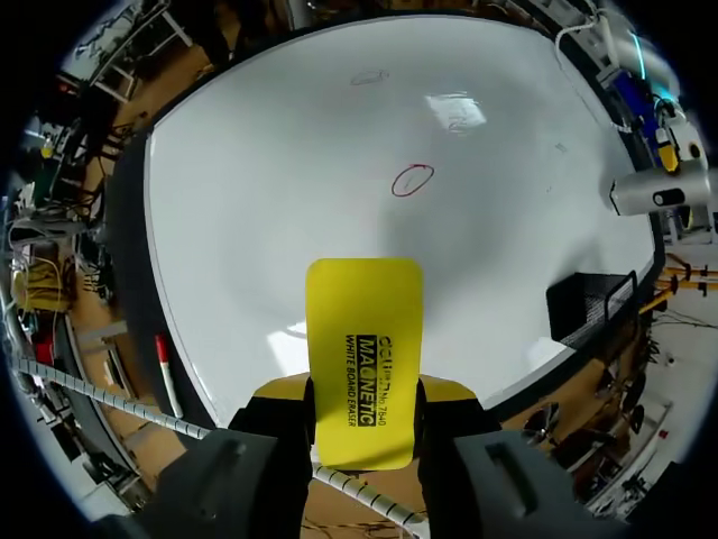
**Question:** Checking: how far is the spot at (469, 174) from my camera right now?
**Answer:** 22 cm.

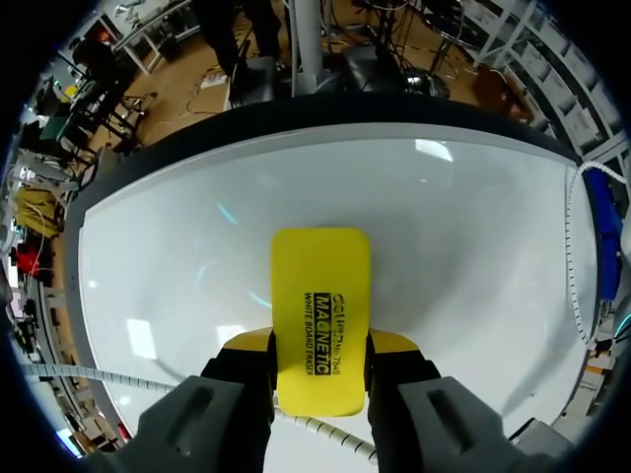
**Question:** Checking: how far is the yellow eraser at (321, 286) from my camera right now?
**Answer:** 9 cm.

